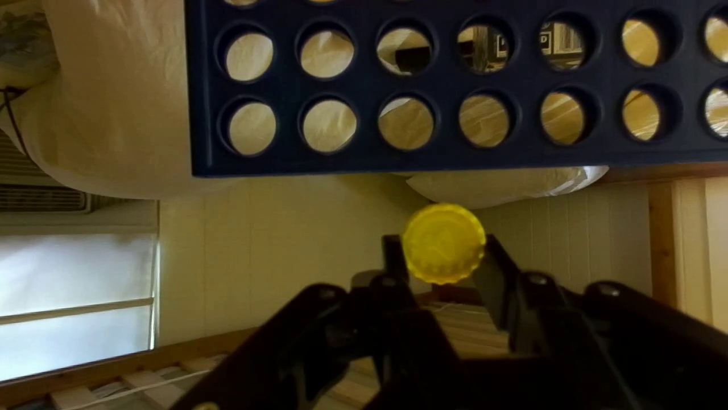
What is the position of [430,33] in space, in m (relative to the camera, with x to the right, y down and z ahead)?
(0.027, -0.073, 0.176)

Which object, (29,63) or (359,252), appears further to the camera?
(359,252)

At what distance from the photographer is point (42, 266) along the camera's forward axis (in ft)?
3.36

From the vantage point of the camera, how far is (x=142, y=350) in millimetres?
1172

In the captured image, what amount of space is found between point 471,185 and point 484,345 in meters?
0.58

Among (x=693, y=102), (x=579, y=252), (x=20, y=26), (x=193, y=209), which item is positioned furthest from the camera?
(x=579, y=252)

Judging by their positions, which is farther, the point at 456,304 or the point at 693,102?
the point at 456,304

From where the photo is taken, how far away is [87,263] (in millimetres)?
1090

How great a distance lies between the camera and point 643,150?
17.6cm

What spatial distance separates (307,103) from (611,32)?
131mm

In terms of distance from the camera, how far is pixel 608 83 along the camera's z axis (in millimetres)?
176

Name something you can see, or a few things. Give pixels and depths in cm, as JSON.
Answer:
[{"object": "yellow chip", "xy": [443, 244], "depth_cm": 15.8}]

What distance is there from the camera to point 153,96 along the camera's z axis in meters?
0.42

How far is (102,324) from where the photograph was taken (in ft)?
3.65

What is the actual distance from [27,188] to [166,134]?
2.670ft

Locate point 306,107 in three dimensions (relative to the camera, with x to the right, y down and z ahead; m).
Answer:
(-0.026, -0.043, 0.180)

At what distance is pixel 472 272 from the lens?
162mm

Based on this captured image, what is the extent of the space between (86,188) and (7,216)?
1.888 ft
